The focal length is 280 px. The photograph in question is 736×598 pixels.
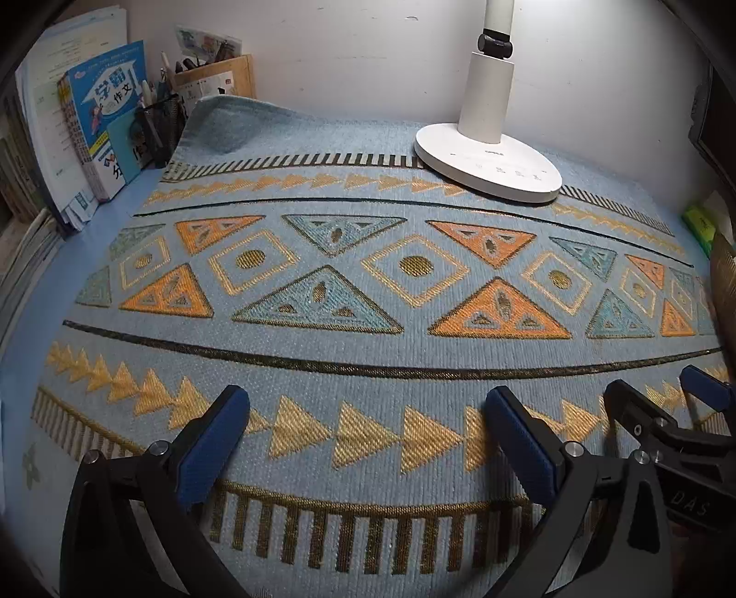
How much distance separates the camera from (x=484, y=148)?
23.0cm

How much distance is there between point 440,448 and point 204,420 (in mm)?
89

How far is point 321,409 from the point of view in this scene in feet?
0.361

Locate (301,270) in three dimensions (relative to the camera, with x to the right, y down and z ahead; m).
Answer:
(-0.035, -0.020, 0.154)

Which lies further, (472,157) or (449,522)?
(472,157)

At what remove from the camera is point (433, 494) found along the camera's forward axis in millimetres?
88

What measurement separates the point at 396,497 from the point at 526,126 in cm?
41.1

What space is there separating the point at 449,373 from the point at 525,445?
0.051 meters

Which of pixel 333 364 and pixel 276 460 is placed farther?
pixel 333 364

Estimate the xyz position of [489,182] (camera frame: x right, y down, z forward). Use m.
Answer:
(0.098, -0.097, 0.191)

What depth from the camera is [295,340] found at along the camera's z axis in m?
0.129

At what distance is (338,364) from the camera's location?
0.400ft

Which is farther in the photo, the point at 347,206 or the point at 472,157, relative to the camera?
the point at 472,157

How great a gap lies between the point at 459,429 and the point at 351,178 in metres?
0.197

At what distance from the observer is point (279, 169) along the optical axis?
0.228 m

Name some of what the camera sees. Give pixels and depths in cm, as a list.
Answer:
- mat (368,368): 12.1 cm
- lamp (488,157): 21.9 cm

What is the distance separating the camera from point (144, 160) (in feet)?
0.920

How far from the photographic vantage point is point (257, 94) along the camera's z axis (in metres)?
0.265
